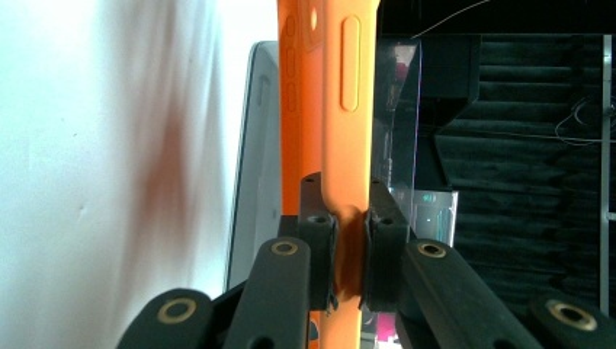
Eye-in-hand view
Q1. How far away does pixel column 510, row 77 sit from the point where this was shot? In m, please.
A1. 1.96

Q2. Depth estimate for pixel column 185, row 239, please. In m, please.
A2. 0.13

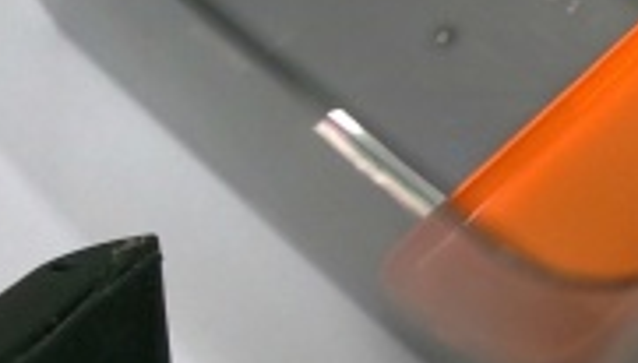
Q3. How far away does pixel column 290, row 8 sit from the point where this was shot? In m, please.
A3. 0.27

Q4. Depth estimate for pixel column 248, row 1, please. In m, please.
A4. 0.27

